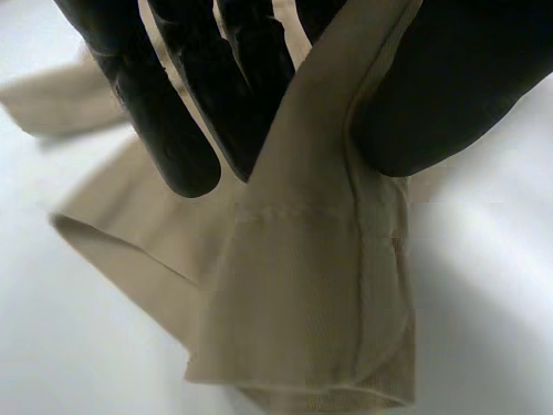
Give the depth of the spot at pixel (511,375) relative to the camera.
15.5 centimeters
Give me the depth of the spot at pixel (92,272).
23.1 centimeters
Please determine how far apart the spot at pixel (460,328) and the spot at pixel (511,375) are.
2.3 centimeters
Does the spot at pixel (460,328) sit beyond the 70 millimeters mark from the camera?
Yes
